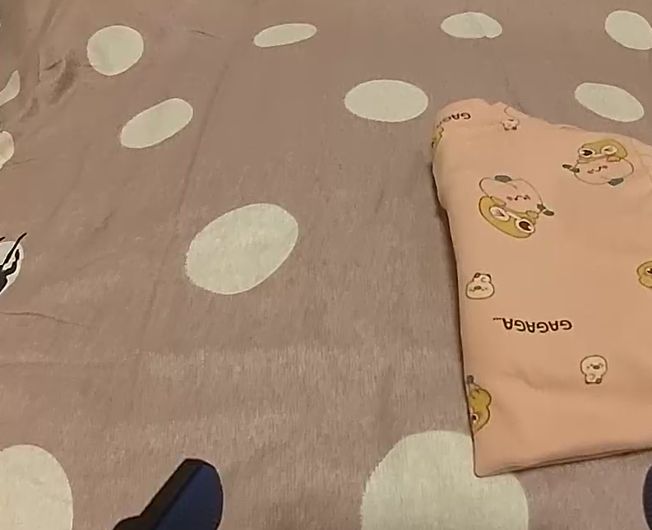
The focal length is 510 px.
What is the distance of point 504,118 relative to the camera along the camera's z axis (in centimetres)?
30.5

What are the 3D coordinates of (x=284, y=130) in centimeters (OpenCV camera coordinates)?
(-3.4, -10.0, 37.2)

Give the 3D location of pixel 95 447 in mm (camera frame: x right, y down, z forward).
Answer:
(-112, 80, 210)

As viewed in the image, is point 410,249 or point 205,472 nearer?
point 205,472

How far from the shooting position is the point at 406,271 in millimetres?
261

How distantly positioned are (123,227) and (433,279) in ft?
0.664

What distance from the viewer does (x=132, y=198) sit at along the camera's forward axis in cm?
33.7

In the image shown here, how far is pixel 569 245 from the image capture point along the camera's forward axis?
23.2 cm

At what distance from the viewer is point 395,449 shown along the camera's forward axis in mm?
194

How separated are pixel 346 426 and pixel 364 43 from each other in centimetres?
39.9

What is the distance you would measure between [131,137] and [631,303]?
0.384 metres

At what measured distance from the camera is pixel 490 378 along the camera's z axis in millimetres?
200

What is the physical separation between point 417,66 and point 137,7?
343mm

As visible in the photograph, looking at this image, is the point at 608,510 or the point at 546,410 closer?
the point at 608,510

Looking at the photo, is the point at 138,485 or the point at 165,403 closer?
the point at 138,485

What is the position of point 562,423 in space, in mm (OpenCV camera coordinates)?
(97, 65, 185)

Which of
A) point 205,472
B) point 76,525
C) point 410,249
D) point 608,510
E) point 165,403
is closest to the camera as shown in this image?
point 205,472

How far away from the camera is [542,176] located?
0.880ft

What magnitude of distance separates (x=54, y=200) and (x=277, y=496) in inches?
11.42

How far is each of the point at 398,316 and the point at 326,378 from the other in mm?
48

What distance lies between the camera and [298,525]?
176 mm

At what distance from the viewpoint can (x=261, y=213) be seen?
0.307 m

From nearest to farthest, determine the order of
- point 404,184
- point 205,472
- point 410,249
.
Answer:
point 205,472, point 410,249, point 404,184
